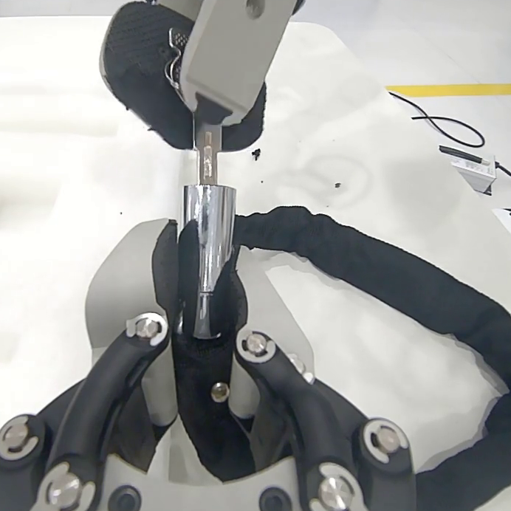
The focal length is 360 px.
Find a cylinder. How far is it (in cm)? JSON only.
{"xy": [205, 239], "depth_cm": 11.6}
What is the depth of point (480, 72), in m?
1.812
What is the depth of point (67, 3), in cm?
221.7
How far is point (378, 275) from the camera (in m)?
0.217
